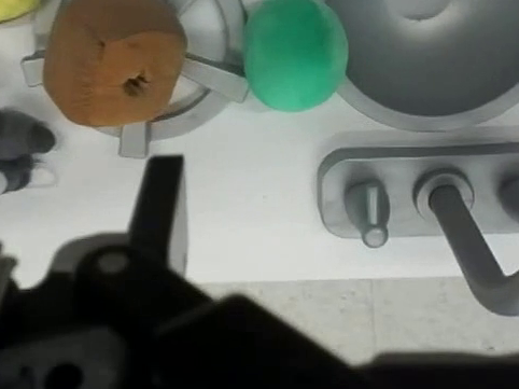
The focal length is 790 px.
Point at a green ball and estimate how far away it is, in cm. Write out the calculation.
Position in the image: (293, 32)
Edges: (244, 52), (347, 52)
Size in pixels = 347 - 244 = 103 px
True size: about 6.1 cm
Distance = focal length * true size / size in pixels = 790 * 6.1 / 103 = 46.8 cm
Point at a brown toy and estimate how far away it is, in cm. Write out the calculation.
Position in the image: (116, 38)
Edges: (46, 57), (183, 57)
Size in pixels = 183 - 46 = 137 px
True size: about 7.4 cm
Distance = focal length * true size / size in pixels = 790 * 7.4 / 137 = 42.7 cm
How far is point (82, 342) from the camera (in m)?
0.11
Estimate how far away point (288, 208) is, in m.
0.56
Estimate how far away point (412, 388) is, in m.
0.09
